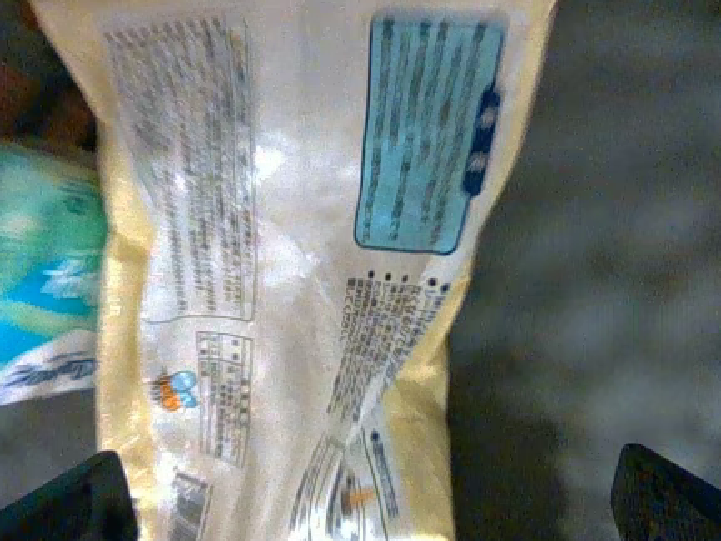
[request] Robot, is the teal packet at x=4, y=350 under 76 mm from your finger tips?
[reply] No
